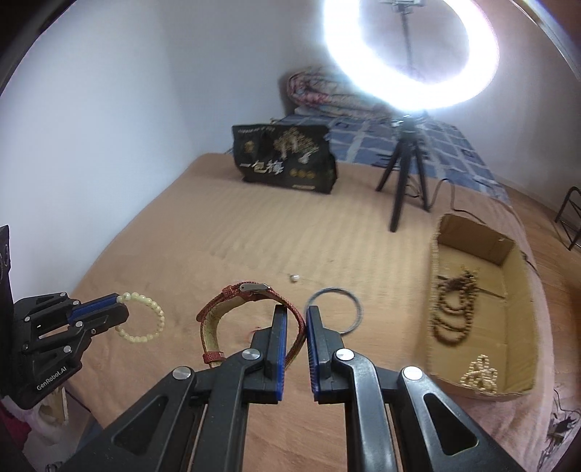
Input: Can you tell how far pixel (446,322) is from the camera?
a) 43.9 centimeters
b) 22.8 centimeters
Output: b
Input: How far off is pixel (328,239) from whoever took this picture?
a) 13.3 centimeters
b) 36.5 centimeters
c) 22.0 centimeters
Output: b
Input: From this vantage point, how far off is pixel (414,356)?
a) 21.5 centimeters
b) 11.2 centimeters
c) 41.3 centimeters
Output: a
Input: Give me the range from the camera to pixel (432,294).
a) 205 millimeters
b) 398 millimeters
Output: a
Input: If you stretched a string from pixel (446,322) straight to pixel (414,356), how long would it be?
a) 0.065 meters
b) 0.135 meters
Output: a
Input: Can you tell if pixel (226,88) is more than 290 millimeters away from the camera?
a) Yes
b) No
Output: a
